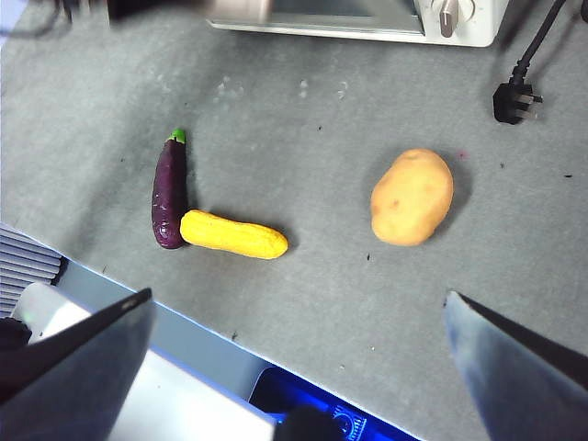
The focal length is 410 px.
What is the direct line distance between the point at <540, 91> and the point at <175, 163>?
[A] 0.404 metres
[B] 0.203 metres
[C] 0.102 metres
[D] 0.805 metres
[A]
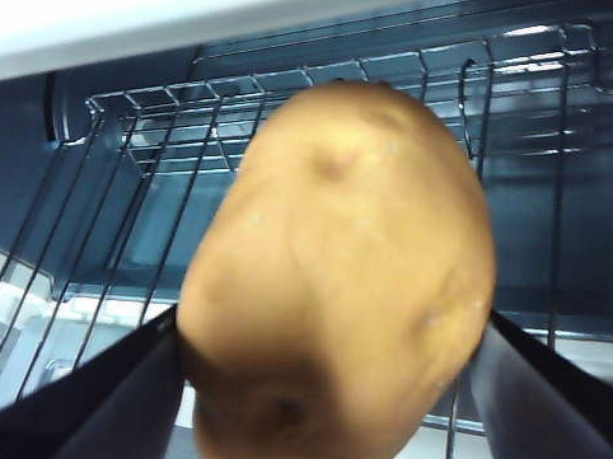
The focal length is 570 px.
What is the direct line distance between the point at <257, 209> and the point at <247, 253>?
0.008 metres.
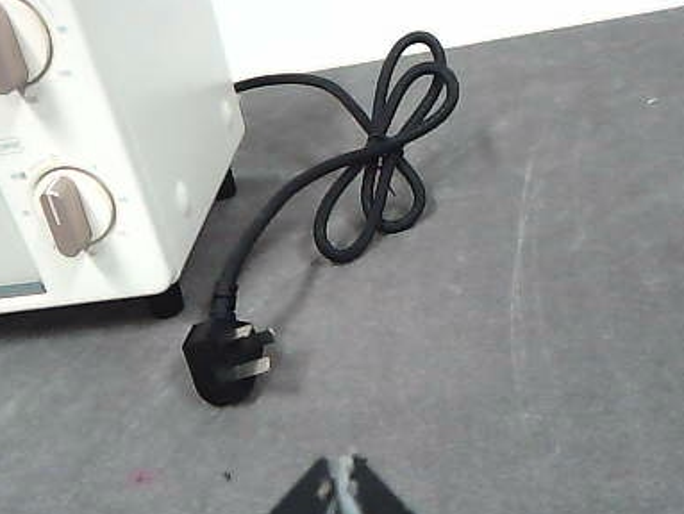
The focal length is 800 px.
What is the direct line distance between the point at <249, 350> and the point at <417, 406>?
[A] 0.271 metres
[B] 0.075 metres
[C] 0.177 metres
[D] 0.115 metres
[B]
